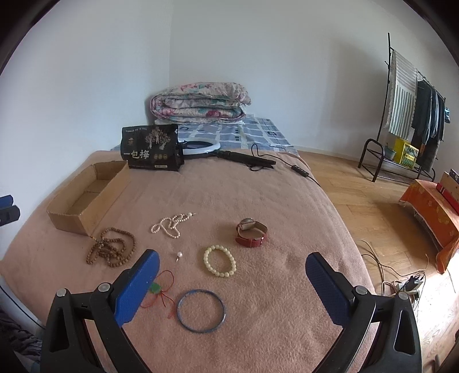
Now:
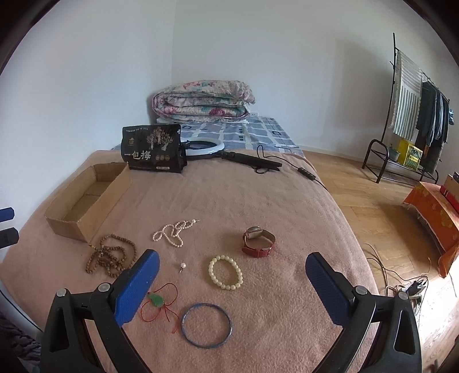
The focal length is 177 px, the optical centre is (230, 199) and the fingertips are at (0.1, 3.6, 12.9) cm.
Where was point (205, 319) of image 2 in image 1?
[200, 304]
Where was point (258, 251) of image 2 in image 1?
[250, 241]
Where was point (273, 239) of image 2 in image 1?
[265, 230]
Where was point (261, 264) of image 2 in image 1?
[254, 253]
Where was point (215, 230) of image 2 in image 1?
[210, 223]
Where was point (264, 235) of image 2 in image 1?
[257, 227]
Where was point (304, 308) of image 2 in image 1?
[296, 295]
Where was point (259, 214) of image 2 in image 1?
[253, 208]
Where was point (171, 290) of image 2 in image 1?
[168, 277]
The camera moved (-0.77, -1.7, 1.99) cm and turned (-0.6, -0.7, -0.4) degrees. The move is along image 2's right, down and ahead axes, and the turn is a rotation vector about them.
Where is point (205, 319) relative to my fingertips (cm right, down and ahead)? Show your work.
Same point in image 1: (200, 304)
Lens distortion: too large to triangulate
Estimated depth ~ 20.5 cm
Right of the camera ~ -3.5 cm
Down from the camera ~ 16.8 cm
Offset = (right, down, depth) - fingertips = (-3.5, 16.8, 20.5) - (0.1, 3.6, 12.9) = (-3.6, 13.2, 7.6) cm
Between the fingers? no
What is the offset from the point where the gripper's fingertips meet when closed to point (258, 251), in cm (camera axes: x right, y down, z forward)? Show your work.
Same point in image 1: (250, 241)
Lens distortion: too large to triangulate
Estimated depth ~ 28.9 cm
Right of the camera ~ 4.6 cm
Down from the camera ~ 8.9 cm
Offset = (right, down, depth) - fingertips = (4.6, 8.9, 28.9) - (0.1, 3.6, 12.9) = (4.5, 5.3, 16.0) cm
Between the fingers? no
